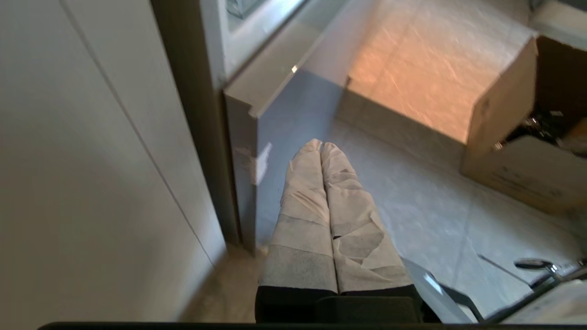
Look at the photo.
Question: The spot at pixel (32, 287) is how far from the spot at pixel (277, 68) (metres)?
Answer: 0.36m

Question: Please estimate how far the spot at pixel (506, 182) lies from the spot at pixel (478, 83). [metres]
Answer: 0.68m

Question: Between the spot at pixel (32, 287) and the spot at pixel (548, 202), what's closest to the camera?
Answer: the spot at pixel (32, 287)

